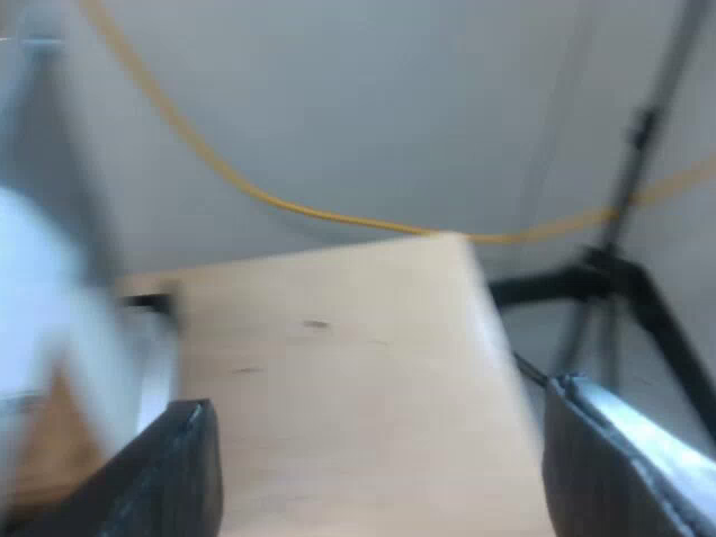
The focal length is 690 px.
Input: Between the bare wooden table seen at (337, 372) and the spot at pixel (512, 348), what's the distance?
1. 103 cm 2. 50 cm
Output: 1.
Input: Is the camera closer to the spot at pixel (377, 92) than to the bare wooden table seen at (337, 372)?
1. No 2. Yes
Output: 1.
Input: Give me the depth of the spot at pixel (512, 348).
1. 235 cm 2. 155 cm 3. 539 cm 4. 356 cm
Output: 2.
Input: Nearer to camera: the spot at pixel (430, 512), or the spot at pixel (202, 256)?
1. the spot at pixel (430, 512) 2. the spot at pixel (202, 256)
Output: 1.
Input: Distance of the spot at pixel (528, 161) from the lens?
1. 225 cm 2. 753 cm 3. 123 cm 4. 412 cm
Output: 3.
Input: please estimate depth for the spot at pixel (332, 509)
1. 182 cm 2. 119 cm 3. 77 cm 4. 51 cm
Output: 4.
